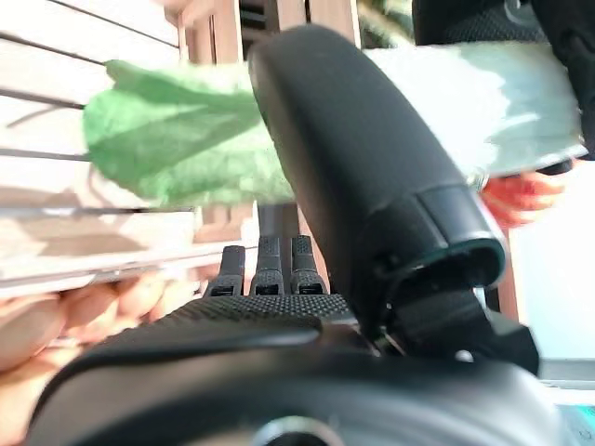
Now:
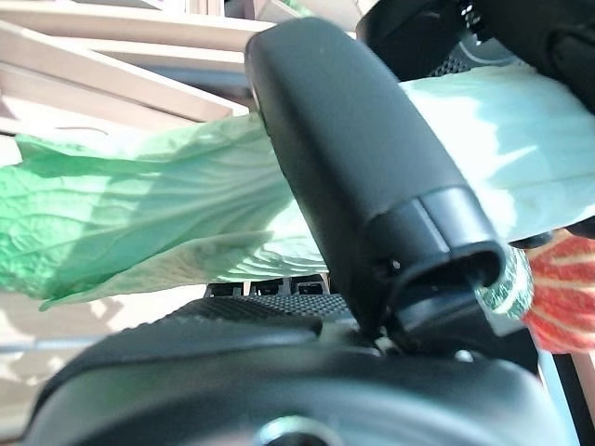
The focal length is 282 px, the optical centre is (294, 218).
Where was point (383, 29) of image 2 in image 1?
out of view
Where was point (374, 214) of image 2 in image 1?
moved
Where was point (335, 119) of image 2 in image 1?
moved
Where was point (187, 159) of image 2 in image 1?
out of view
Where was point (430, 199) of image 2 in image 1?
moved
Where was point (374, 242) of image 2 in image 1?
on the gripper
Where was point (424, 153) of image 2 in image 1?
on the gripper
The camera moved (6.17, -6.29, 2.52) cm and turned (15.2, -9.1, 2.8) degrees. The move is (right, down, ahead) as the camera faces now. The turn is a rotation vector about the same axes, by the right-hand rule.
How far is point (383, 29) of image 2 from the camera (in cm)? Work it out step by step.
In image 1: out of view, so can't triangulate
Estimated depth ≈ 15.0 cm
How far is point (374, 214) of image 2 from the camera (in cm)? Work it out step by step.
In image 1: it moved, so can't triangulate
Estimated depth ≈ 5.5 cm
